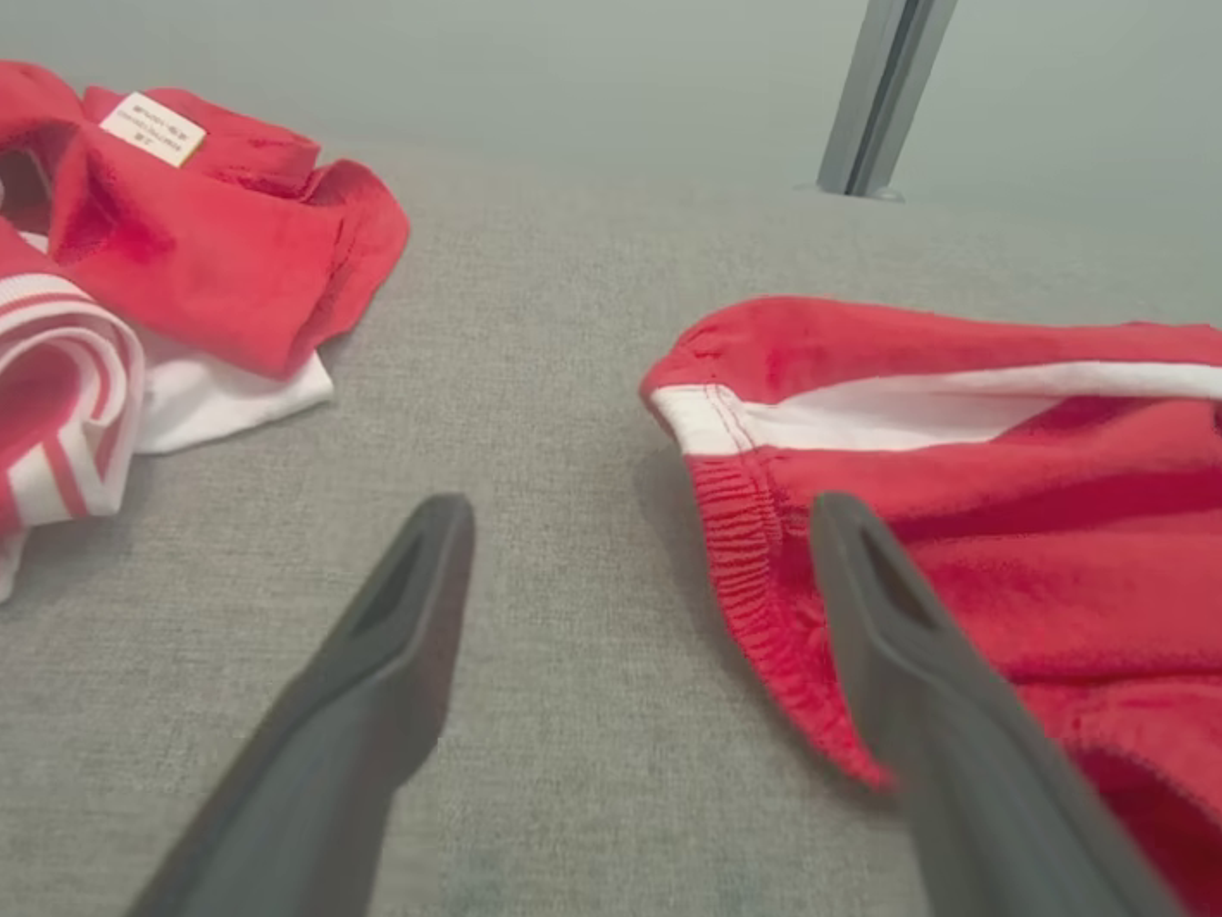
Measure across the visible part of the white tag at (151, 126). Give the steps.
Physical span ≈ 2.7 cm
Edge pixels: (116, 109), (195, 148)
Apparent span = sqrt((195 - 116)^2 + (148 - 109)^2) = 88 px
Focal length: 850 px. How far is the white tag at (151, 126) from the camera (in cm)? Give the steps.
Distance from the camera = focal length * physical span / apparent span = 850 * 2.7 / 88 = 26.1 cm
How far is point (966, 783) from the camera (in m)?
0.07
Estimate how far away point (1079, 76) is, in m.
0.70
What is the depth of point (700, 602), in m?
0.20
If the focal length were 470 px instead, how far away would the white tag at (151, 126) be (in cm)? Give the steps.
Distance from the camera = focal length * physical span / apparent span = 470 * 2.7 / 88 = 14.4 cm
